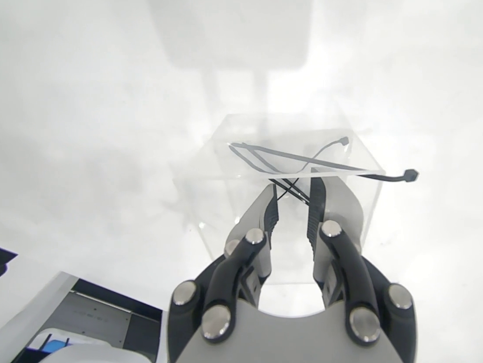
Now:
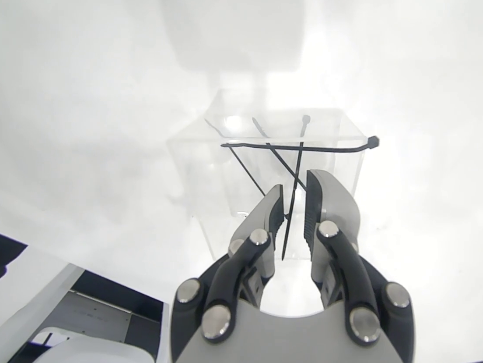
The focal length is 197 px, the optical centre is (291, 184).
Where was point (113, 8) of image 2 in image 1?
[99, 10]
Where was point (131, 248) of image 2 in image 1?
[127, 257]
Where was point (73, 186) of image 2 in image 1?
[64, 197]
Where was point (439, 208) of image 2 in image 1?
[447, 220]
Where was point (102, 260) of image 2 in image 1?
[98, 269]
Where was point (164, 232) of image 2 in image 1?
[161, 242]
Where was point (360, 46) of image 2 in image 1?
[370, 53]
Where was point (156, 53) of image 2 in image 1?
[148, 59]
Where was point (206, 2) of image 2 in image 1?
[202, 4]
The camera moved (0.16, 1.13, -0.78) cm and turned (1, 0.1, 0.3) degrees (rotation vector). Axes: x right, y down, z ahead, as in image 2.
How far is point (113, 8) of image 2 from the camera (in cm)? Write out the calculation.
In image 1: (99, 10)
Lens distortion: small
With the camera's turn undone = (99, 10) rotated by (-1, -0.1, -0.3) degrees = (100, 17)
Disparity in x = 100 - 113 = -13 px
Pixels from centre = 100 - 291 = -191 px
Depth = (focal length * move right - pixels from centre * move ahead) / disparity = (197 * 0.16 - (-191) * (-0.78)) / (-13) = (31.52 - 148.98) / (-13) = -117.46 / (-13) = 9.0 cm
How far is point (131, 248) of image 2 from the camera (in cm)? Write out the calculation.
In image 1: (127, 257)
Lens distortion: small
With the camera's turn undone = (127, 257) rotated by (-1, -0.1, -0.3) degrees = (126, 262)
Disparity in y = 262 - 248 = 14 px
Pixels from centre = 262 - 184 = 78 px
Depth = (focal length * move down - pixels from centre * move ahead) / disparity = (197 * 1.13 - 78 * (-0.78)) / 14 = (222.61 - (-60.84)) / 14 = 283.45 / 14 = 20.2 cm
